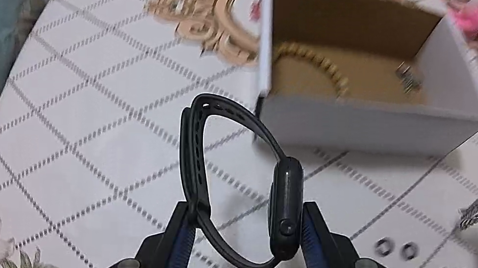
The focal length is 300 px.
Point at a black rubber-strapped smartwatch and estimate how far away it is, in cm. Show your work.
Position in the image: (285, 205)
Edges: (182, 183), (302, 183)
Apparent size = 302 - 182 = 120 px
True size: about 5.0 cm
Depth = focal length * true size / apparent size = 300 * 5.0 / 120 = 12.5 cm
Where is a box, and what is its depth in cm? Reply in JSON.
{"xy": [372, 33], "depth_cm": 26.3}
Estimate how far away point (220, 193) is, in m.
0.213
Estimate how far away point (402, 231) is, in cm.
20.4
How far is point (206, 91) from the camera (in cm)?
25.2
